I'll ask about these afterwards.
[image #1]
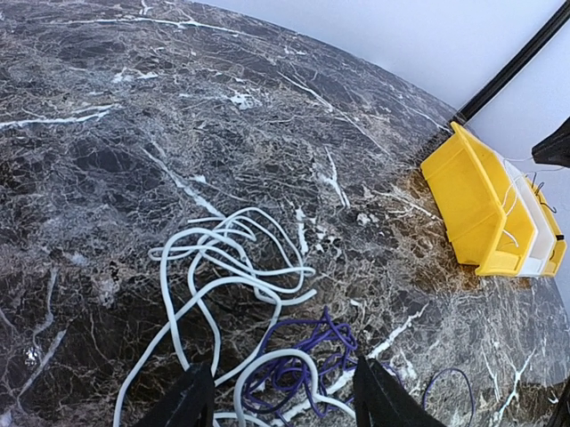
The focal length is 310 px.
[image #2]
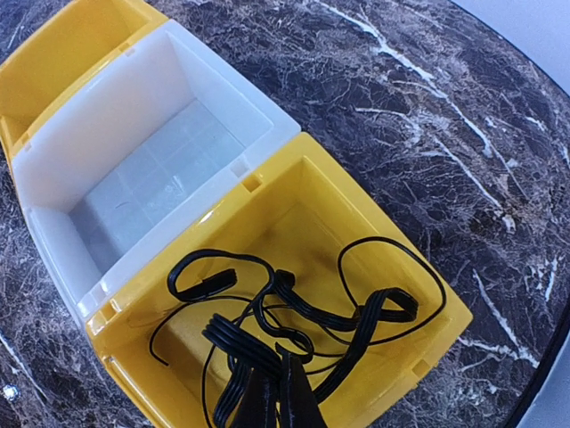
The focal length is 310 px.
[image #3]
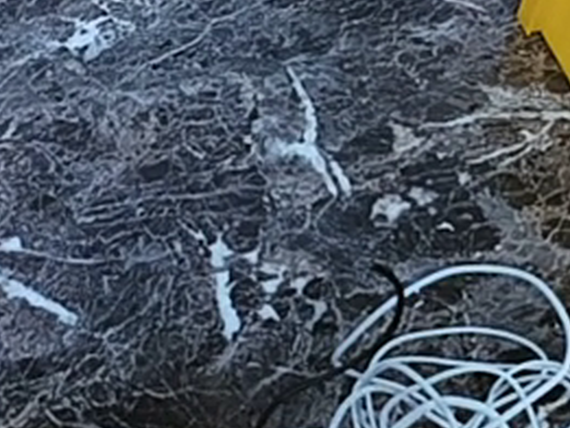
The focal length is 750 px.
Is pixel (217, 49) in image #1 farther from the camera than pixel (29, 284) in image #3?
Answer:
Yes
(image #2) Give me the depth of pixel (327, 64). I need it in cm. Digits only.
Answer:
23.8
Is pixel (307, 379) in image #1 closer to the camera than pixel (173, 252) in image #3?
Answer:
Yes
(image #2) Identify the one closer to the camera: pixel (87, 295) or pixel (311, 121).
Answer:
pixel (87, 295)
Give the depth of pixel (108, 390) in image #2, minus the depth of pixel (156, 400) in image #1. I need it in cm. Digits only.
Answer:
5.9
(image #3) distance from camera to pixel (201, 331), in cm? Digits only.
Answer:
25.5
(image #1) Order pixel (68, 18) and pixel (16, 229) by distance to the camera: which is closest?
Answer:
pixel (16, 229)
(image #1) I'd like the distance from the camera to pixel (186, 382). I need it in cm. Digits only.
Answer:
7.5
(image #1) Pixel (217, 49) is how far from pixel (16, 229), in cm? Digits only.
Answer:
28.4
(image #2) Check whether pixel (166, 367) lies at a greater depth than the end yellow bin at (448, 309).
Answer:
Yes
